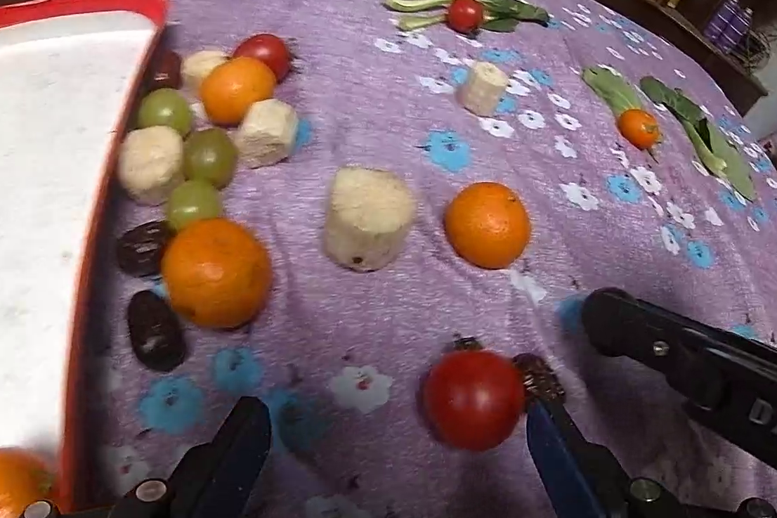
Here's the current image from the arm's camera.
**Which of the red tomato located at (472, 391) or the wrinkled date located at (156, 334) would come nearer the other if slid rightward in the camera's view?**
the wrinkled date

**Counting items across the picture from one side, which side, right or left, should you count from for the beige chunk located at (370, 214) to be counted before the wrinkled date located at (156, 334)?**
right

